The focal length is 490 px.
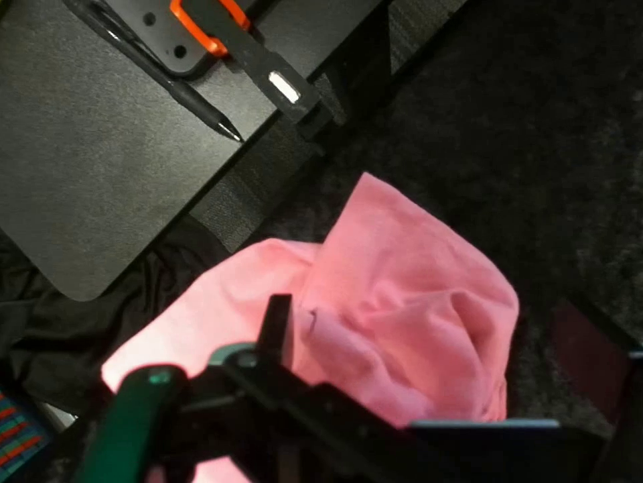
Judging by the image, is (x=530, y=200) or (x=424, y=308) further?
(x=530, y=200)

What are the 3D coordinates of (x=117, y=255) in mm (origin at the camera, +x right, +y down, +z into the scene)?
(-124, 8, 301)

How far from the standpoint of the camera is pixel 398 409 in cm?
17.8

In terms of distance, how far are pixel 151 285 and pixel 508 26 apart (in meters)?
1.00

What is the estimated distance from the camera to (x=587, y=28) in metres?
0.21

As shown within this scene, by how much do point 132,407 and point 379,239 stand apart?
135mm

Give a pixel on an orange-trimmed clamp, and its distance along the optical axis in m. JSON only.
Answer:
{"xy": [257, 60], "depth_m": 0.238}

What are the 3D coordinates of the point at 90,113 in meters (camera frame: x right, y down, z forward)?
(-0.138, -0.076, 0.298)

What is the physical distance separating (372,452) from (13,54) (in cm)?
33.3

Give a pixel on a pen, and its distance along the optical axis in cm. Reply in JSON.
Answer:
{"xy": [197, 107], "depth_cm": 28.2}

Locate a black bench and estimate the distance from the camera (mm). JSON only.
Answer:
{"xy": [57, 155], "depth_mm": 304}

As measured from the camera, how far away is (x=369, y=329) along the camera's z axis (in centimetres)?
19.7

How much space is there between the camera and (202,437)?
0.370 ft

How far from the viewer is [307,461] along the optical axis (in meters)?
0.10

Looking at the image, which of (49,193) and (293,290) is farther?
(49,193)

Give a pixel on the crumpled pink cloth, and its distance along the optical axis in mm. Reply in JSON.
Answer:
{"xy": [398, 268], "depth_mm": 208}

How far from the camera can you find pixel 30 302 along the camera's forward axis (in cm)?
116.9

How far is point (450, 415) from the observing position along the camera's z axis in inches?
7.17

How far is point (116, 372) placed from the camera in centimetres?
24.0

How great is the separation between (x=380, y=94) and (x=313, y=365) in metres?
0.13

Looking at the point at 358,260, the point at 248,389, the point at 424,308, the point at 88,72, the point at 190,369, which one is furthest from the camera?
the point at 88,72
